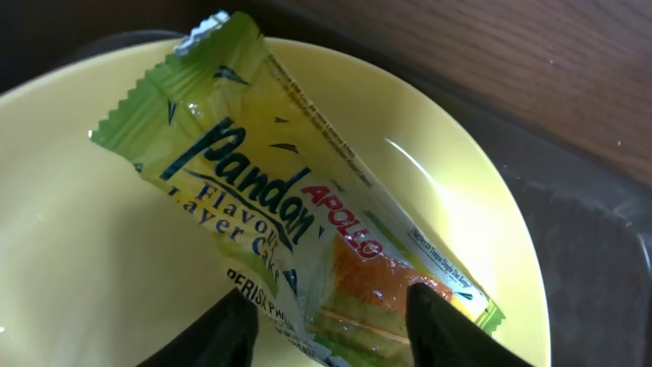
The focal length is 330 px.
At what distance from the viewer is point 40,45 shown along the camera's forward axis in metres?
0.087

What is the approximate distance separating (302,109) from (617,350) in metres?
0.198

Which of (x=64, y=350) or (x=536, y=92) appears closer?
(x=64, y=350)

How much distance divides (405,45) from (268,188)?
84 mm

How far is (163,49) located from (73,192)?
42mm

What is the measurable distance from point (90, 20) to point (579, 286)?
0.712 feet

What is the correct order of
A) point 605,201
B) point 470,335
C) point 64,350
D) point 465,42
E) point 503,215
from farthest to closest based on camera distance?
point 605,201
point 465,42
point 503,215
point 64,350
point 470,335

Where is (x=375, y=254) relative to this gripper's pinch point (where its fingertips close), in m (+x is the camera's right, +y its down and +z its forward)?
(0.015, -0.013, 0.003)

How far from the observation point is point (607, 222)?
16.4 cm

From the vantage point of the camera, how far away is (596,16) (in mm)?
170

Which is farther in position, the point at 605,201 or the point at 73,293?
the point at 605,201

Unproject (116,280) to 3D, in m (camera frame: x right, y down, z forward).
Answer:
(-0.057, 0.026, 0.088)

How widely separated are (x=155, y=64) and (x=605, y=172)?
194 millimetres

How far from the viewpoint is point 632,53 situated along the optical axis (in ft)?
0.586

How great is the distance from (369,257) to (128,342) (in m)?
0.070

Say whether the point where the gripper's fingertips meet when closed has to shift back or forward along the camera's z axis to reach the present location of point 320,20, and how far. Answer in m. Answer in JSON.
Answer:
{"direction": "forward", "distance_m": 0.020}

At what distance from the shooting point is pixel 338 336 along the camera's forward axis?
9.2 centimetres

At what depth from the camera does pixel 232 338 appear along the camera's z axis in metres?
0.079

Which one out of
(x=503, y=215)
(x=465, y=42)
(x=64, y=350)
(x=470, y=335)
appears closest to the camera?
(x=470, y=335)

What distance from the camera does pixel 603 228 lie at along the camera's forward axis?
162 mm

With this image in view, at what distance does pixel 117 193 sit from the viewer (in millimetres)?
86

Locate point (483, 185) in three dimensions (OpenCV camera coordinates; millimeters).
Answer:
(51, 0, 108)

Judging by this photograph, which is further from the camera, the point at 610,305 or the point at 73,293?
the point at 610,305

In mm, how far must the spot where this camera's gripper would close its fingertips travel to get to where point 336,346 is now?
12

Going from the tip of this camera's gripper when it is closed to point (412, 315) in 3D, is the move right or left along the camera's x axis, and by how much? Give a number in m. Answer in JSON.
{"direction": "right", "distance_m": 0.020}

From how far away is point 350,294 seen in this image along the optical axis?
95 mm

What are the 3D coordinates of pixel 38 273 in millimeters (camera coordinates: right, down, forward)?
(-71, 22, 80)
